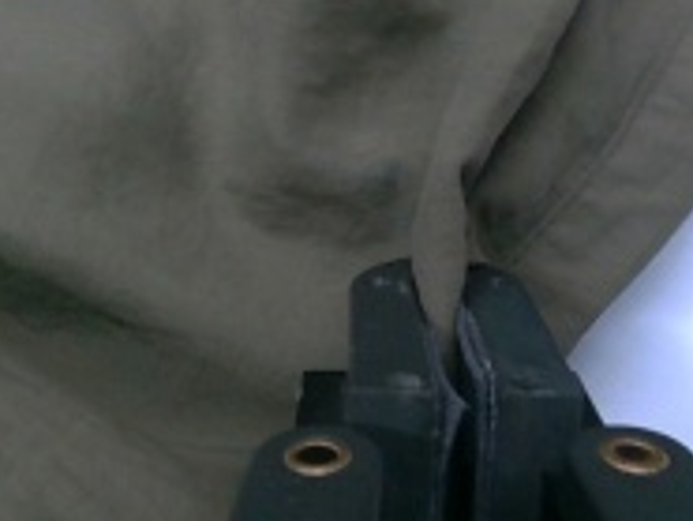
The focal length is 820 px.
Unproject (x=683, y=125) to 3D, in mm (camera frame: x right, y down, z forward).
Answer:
(51, -20, 122)

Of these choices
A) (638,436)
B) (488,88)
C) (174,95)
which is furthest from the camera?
(174,95)

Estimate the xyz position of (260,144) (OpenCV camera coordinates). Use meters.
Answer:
(-0.013, -0.018, 0.128)

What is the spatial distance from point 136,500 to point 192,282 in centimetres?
3.3

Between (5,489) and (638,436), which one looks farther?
(5,489)

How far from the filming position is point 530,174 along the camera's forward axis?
0.394ft

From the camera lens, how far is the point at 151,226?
129mm

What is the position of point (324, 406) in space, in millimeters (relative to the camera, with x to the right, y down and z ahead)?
(-2, 15, 86)

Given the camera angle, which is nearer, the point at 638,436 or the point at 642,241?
the point at 638,436

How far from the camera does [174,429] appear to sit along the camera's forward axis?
0.124 metres

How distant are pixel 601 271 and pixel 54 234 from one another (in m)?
0.084

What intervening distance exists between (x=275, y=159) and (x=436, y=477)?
0.210 ft

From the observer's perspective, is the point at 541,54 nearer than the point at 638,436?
No

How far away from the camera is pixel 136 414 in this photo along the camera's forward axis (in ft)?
0.410

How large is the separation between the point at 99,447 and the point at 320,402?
0.157 ft

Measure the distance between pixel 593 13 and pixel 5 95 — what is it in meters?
0.098

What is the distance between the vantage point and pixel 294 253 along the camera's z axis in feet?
0.417

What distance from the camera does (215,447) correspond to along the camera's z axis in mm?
123

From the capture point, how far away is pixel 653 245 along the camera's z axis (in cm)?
12.1

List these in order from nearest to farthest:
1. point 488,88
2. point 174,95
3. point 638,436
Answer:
1. point 638,436
2. point 488,88
3. point 174,95

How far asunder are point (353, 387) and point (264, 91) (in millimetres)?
68

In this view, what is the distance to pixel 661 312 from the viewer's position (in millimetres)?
131

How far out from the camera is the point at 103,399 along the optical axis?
0.126m
